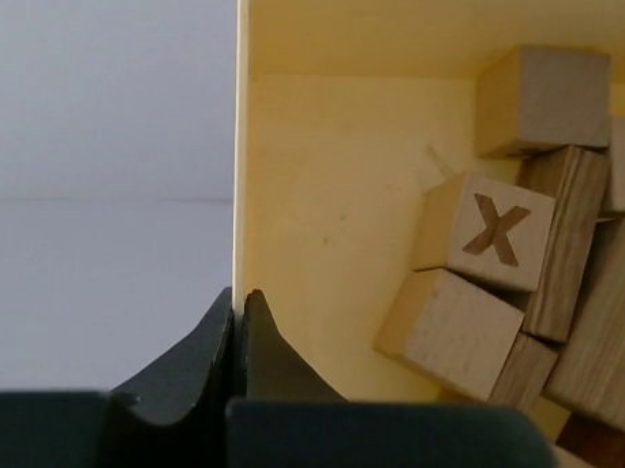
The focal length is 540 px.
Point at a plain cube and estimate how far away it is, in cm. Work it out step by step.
Location: (543, 97)
Edges: (543, 47), (543, 150)
Apparent size = 150 - 47 = 103 px
True size: about 3.3 cm
Depth = focal length * true size / apparent size = 540 * 3.3 / 103 = 17.3 cm
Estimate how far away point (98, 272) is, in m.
0.694
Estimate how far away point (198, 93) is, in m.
0.603
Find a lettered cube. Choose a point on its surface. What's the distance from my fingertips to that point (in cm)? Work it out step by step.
Where the fingertips would meet: pixel (242, 294), depth: about 14.9 cm
Lettered cube: pixel (482, 227), depth: about 16.5 cm
Forward = object depth - fingertip depth = 16.5 - 14.9 = 1.6 cm
Right of the fingertips: about 7.4 cm
Down from the fingertips: about -1.9 cm
Total distance = sqrt(forward^2 + right^2 + down^2) = sqrt(1.6^2 + 7.4^2 + (-1.9)^2) = 7.8 cm
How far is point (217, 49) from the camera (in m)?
0.554
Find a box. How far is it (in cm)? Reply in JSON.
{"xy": [362, 60], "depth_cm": 18.1}
